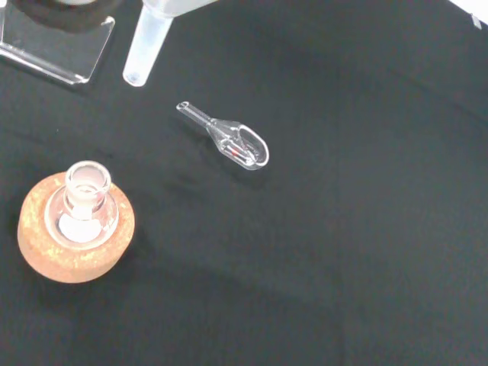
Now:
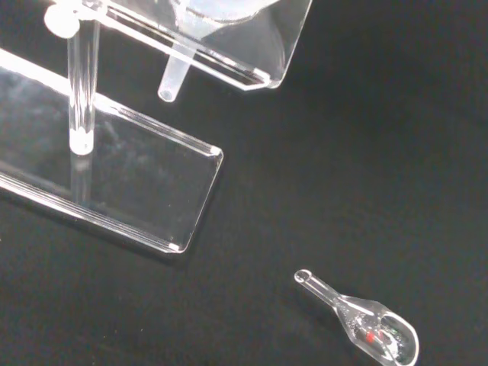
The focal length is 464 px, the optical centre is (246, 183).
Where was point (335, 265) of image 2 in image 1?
[207, 105]
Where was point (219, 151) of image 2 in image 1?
[111, 19]
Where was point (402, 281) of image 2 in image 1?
[257, 119]
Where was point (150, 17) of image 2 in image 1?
out of view
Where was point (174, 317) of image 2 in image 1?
[82, 125]
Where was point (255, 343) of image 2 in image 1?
[148, 147]
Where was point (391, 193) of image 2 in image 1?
[248, 64]
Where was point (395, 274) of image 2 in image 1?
[252, 115]
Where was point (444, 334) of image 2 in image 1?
[289, 153]
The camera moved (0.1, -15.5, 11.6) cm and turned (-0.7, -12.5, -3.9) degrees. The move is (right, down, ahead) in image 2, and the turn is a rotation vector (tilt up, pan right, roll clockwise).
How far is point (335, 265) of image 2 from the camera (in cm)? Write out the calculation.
Same point in image 1: (207, 105)
Lens distortion: small
With the camera's turn undone = (207, 105) rotated by (0.7, 12.5, 3.9) degrees = (314, 100)
Shift in y = 100 − 265 = -165 px
Pixels from centre = 100 − 183 = -83 px
Depth = (focal length × move down − pixels from centre × move ahead) / shift = (464 × (-15.5) − (-83) × 11.6) / (-165) = (-7192 − (-962.8)) / (-165) = -6229.2 / (-165) = 37.8 cm
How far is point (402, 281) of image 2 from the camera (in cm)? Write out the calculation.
Same point in image 1: (257, 119)
Lens distortion: small
With the camera's turn undone = (257, 119) rotated by (0.7, 12.5, 3.9) degrees = (365, 116)
Shift in y = 116 − 281 = -165 px
Pixels from centre = 116 − 183 = -67 px
Depth = (focal length × move down − pixels from centre × move ahead) / shift = (464 × (-15.5) − (-67) × 11.6) / (-165) = (-7192 − (-777.2)) / (-165) = -6414.8 / (-165) = 38.9 cm
